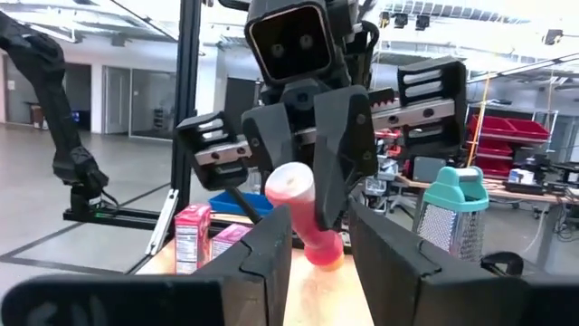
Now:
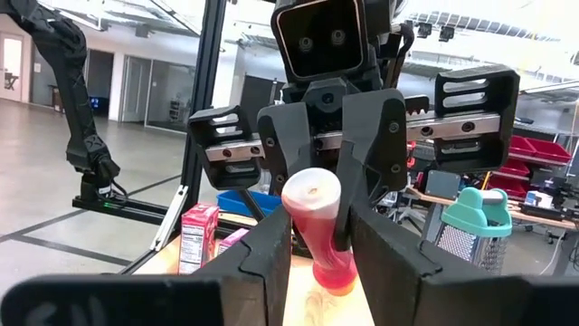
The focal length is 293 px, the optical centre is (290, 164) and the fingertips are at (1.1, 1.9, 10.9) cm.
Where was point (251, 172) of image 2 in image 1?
[239, 171]
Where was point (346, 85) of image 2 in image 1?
[318, 84]
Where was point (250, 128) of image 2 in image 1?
[234, 130]
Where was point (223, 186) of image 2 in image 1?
[213, 186]
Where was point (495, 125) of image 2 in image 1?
[451, 109]
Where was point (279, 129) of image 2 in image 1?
[262, 129]
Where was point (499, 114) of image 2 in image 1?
[453, 99]
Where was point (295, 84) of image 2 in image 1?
[272, 87]
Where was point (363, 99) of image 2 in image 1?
[331, 96]
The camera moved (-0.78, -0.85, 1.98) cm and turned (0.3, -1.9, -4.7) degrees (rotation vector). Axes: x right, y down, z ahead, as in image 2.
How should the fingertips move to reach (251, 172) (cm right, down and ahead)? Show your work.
In image 1: (239, 171)
Lens distortion: small
Without the rotation = (239, 171) rotated by (-0.3, 1.9, 4.7) degrees = (248, 169)
Disparity in x = 248 - 251 = -3 px, too small to triangulate
Depth: about 20.8 cm
Right of the camera = (x - centre x) * depth / focal length = (251 - 290) * 20.8 / 293 = -2.8 cm
Down from the camera = (y - centre y) * depth / focal length = (172 - 164) * 20.8 / 293 = 0.6 cm
From the fingertips = (right, down, depth) - fingertips = (-2.8, 0.6, 20.8) - (1.1, 1.9, 10.9) = (-3.9, -1.3, 9.9) cm
Would closing now pinch that exact spot? no
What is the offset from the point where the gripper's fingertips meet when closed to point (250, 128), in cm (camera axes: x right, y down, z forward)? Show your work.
In image 1: (234, 130)
Lens distortion: small
Without the rotation = (234, 130) rotated by (-0.3, 1.9, 4.7) degrees = (247, 128)
Disparity in x = 247 - 250 = -3 px, too small to triangulate
Depth: about 19.5 cm
Right of the camera = (x - centre x) * depth / focal length = (250 - 290) * 19.5 / 293 = -2.7 cm
Down from the camera = (y - centre y) * depth / focal length = (128 - 164) * 19.5 / 293 = -2.4 cm
From the fingertips = (right, down, depth) - fingertips = (-2.7, -2.4, 19.5) - (1.1, 1.9, 10.9) = (-3.8, -4.3, 8.6) cm
Would closing now pinch that exact spot? no
